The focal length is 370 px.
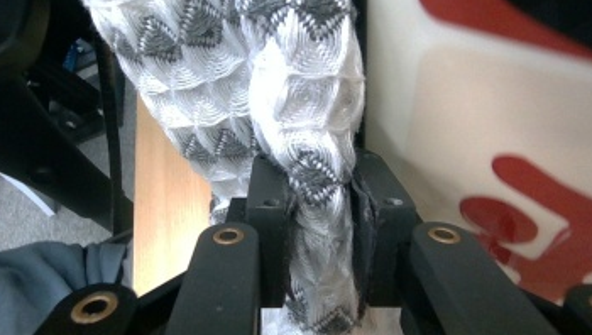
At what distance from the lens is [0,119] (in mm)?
274

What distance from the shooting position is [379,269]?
0.080 metres

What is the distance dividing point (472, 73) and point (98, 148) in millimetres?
1345

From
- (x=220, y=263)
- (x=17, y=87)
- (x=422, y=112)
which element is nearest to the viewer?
(x=220, y=263)

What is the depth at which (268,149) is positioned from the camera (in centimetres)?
8.6

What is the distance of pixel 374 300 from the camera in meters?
0.083

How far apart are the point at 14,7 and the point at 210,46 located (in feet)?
0.727

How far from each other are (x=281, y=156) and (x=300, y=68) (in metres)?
0.020

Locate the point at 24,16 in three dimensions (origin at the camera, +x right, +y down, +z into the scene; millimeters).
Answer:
(-170, -95, 221)

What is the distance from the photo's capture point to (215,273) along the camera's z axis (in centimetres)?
6.1

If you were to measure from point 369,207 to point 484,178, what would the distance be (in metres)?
0.027

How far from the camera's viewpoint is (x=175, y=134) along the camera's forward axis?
98mm

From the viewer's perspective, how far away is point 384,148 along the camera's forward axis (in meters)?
0.086

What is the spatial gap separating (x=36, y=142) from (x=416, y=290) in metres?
0.347

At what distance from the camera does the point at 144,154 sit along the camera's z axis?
27.9 centimetres

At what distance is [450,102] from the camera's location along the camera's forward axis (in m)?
0.075

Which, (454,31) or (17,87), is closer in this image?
(454,31)

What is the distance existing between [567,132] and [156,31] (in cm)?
8.5

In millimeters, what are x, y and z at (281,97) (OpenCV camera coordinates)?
(-3, -15, 77)

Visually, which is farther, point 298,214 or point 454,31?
point 298,214

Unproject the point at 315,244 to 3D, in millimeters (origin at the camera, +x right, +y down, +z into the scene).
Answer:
(4, 18, 86)

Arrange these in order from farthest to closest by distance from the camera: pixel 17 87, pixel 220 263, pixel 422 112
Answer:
pixel 17 87, pixel 422 112, pixel 220 263

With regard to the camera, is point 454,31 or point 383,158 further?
point 383,158
